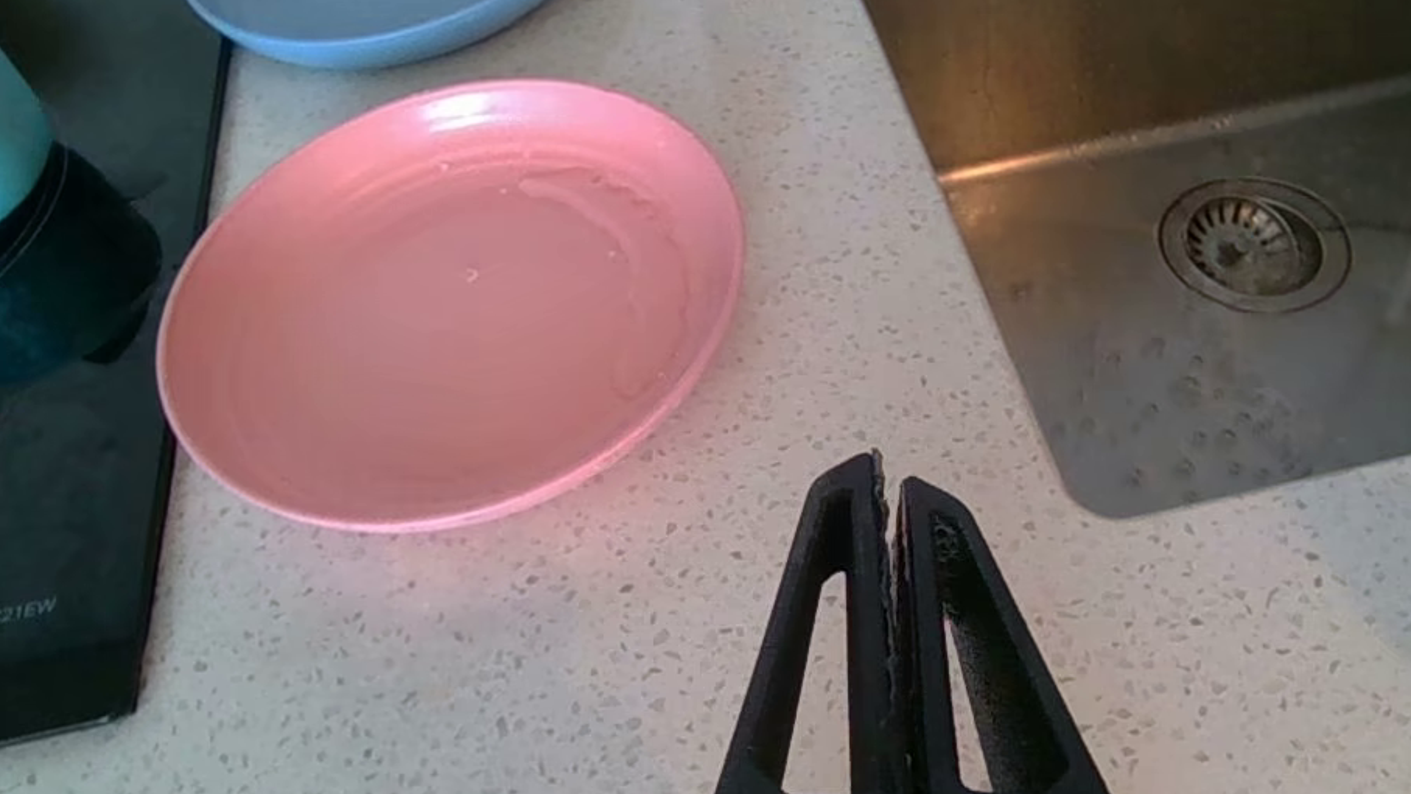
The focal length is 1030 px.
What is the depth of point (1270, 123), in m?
0.681
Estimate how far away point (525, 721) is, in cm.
29.4
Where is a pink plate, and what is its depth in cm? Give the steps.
Position in the image: (450, 299)
Opposite edges: (182, 444), (724, 173)
Apparent size = √((724 − 182)² + (444 − 173)²) = 606 px
Physical size ≈ 19.9 cm
Distance from the camera = focal length × physical size ÷ apparent size = 1030 × 19.9 ÷ 606 = 33.8 cm
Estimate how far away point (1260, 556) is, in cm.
29.6
